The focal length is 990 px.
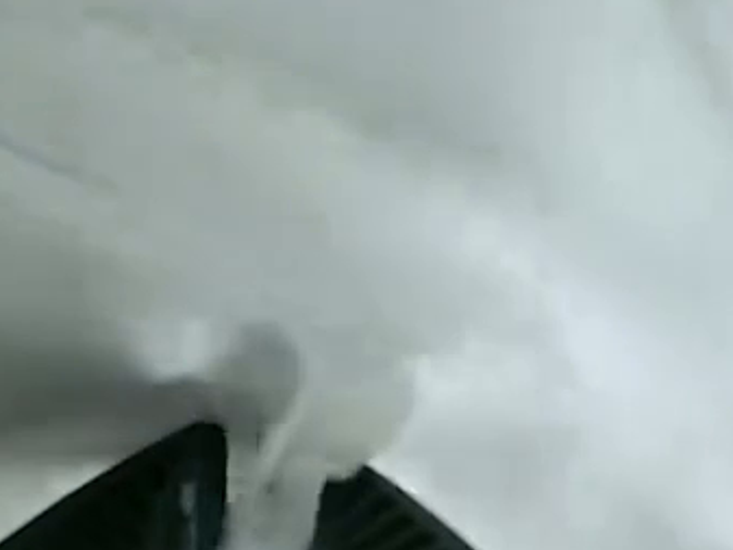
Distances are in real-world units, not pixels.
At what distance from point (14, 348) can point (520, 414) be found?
6.7cm

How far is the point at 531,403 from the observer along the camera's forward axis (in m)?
0.134

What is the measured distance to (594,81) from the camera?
121mm

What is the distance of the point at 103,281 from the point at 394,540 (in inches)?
1.85

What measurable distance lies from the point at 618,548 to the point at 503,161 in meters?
0.062

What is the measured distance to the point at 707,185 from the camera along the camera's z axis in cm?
12.8

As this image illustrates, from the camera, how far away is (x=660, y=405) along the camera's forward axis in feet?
0.457

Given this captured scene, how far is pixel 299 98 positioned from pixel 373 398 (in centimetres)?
4.1

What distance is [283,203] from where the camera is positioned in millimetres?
119

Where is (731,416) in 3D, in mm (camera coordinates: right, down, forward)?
(51, 20, 145)

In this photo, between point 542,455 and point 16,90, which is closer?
point 16,90

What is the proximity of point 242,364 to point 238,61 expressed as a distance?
0.039 metres

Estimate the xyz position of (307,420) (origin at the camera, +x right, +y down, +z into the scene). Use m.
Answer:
(-0.008, 0.019, 0.131)

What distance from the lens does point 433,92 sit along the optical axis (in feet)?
0.394

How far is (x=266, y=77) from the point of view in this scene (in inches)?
4.44

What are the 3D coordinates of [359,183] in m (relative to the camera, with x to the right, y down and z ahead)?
(-0.001, -0.011, 0.119)

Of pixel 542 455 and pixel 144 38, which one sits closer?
pixel 144 38

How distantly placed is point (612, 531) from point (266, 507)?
5.0cm

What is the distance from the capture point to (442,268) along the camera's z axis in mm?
124

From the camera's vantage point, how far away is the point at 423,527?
112 millimetres
